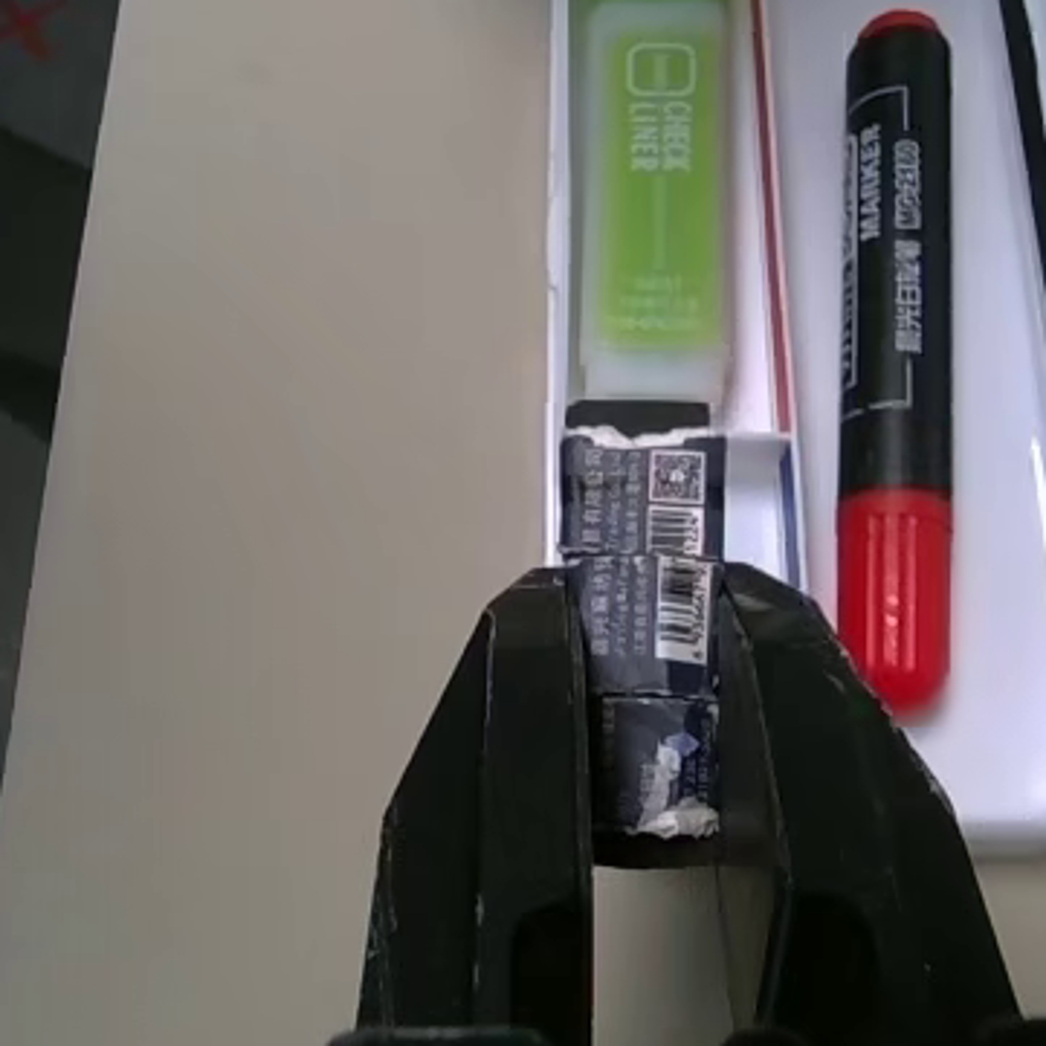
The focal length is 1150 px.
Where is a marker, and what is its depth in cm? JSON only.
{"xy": [899, 268], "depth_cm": 18.2}
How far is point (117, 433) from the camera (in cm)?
19.8
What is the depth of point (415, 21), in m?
0.220
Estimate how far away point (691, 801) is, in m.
0.111
